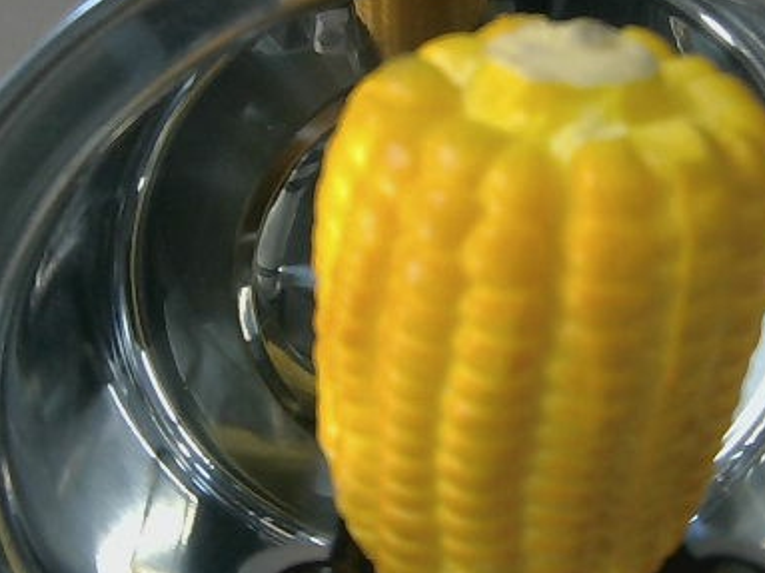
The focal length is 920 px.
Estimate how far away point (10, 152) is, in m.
0.15
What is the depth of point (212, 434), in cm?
26.5
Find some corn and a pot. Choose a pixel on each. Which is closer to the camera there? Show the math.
Corn: at (552, 206), depth ~ 9.6 cm
Pot: at (142, 196), depth ~ 23.1 cm
Comparison: 9.6 < 23.1
Closer: corn
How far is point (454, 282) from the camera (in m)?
0.10
